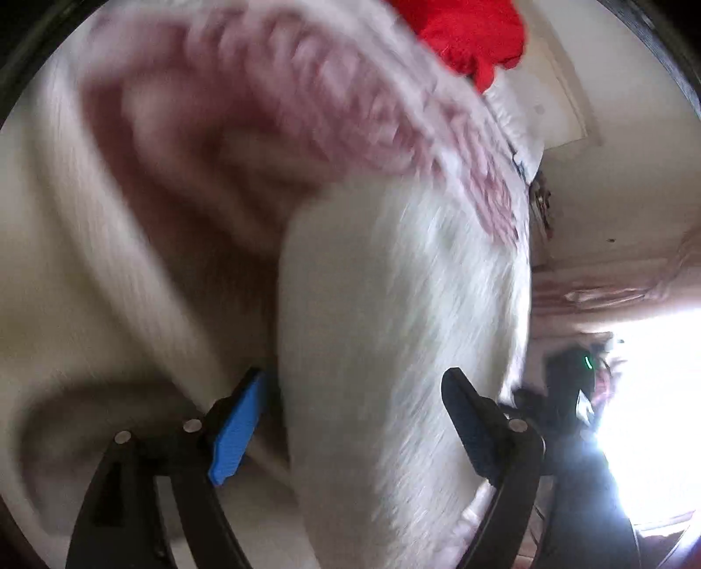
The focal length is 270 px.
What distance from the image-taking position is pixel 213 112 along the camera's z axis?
0.442ft

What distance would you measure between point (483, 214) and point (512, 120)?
0.801m

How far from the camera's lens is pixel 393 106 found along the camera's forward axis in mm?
304

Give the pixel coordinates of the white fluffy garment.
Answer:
[394,350]

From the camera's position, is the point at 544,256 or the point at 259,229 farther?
the point at 544,256

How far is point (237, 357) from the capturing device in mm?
133

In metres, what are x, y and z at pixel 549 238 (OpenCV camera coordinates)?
(1.183, -0.364, 1.307)

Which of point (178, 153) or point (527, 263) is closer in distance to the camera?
point (178, 153)

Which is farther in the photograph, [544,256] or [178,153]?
[544,256]

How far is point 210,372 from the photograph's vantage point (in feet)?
0.393

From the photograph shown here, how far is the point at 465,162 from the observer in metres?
0.469

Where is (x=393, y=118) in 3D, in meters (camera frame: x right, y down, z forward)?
(0.050, -0.237, 0.296)

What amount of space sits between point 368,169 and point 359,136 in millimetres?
41

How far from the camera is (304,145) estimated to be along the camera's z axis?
191mm

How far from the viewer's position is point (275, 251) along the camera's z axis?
0.164m

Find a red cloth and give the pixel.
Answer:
[464,34]

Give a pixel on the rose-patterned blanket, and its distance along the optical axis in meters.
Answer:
(246, 145), 0.154 meters

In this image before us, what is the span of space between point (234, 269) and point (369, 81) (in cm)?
30.8

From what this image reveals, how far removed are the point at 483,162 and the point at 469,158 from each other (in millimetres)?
99

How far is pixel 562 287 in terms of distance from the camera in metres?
1.197
